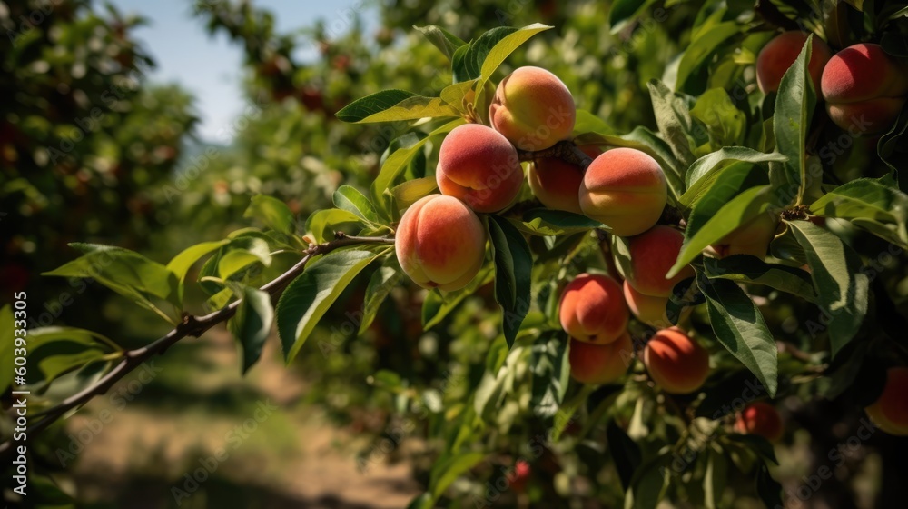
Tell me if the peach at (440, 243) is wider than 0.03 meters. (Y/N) Y.
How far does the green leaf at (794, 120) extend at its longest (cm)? About 11.6 centimeters.
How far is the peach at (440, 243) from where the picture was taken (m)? About 0.476 meters.
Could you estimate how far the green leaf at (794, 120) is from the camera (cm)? About 46.9 centimeters.
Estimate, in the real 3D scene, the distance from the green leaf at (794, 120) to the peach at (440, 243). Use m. About 0.269 meters.
